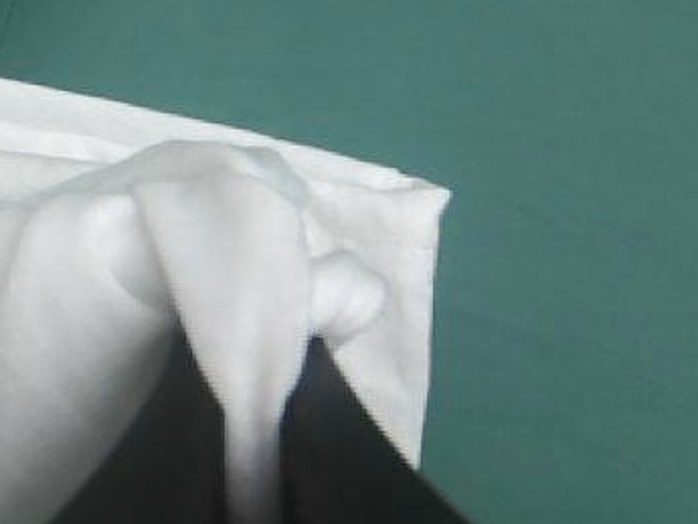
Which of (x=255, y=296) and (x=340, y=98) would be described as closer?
(x=255, y=296)

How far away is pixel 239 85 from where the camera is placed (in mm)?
220

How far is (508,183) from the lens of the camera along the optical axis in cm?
22.9

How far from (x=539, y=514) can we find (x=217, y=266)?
0.13 meters

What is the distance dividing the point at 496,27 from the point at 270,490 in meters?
0.16

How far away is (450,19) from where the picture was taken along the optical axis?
228mm

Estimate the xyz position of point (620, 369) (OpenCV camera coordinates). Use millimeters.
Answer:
(58, 22, 231)

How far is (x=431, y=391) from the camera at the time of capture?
0.22 m

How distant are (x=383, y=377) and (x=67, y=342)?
0.09 metres

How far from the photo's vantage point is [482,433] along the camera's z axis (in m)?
0.23

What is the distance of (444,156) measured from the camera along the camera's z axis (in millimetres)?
227

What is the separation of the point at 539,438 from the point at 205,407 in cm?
14.2

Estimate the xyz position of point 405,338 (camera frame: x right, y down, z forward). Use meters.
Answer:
(0.012, 0.016, 0.221)

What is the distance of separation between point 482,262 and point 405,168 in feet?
0.09

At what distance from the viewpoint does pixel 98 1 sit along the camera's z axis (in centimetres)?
21.6

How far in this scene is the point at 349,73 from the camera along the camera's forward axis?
0.22 m

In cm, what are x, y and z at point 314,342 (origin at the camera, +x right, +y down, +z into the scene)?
(-0.4, 0.9, 11.5)

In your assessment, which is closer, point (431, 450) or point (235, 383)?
point (235, 383)

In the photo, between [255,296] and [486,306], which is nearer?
[255,296]

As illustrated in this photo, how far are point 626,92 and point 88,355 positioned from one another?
146 mm

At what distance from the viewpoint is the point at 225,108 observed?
21.9 cm
